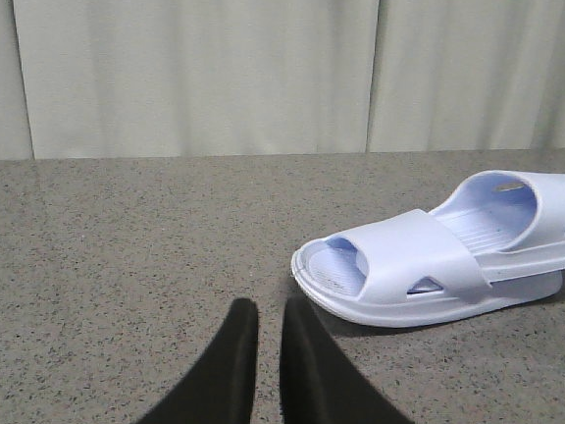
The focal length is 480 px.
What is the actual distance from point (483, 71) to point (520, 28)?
0.222 ft

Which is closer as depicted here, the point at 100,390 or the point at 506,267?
the point at 100,390

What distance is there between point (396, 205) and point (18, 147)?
0.454m

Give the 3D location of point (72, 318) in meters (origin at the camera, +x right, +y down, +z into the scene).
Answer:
(-0.154, 0.077, 0.355)

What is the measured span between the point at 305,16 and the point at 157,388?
0.455m

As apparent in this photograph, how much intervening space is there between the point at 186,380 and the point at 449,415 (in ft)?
0.889

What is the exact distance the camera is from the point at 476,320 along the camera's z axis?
380mm

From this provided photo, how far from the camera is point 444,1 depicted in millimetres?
607

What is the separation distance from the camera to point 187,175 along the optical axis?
586 mm

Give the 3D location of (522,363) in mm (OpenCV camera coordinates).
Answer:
(166, 104, 345)

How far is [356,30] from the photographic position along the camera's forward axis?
597 millimetres

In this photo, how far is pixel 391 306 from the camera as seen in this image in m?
0.342

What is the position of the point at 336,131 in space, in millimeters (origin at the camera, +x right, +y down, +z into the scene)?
(75, -111, 663)

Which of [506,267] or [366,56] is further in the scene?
[366,56]

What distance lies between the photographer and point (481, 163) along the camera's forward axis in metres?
0.677

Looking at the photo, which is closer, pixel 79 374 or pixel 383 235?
pixel 79 374

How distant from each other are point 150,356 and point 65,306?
0.088 m

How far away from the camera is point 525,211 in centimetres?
40.9

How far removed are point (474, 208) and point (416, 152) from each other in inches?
11.16

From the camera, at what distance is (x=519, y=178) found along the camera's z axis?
1.229 ft

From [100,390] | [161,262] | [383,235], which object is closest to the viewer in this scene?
[100,390]

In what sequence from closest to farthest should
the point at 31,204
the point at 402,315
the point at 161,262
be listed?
the point at 402,315
the point at 161,262
the point at 31,204

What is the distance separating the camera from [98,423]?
28.1cm
